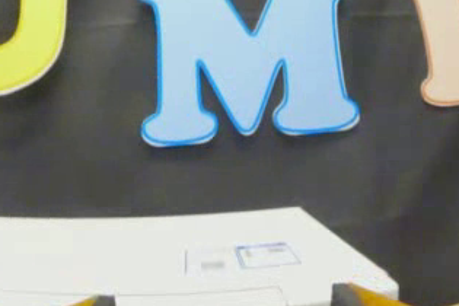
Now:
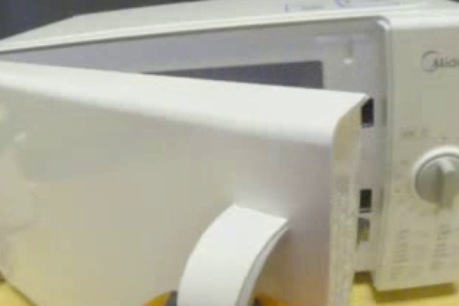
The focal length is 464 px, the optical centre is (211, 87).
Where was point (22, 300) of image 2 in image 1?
out of view
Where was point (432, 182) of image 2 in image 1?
out of view
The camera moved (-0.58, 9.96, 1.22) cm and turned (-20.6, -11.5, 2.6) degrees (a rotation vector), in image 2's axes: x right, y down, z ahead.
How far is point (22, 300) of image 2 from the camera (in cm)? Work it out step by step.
Same point in image 1: out of view, so can't triangulate
Depth ≈ 40.0 cm
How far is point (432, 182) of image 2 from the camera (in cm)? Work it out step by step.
Same point in image 1: out of view, so can't triangulate
Depth ≈ 30.4 cm
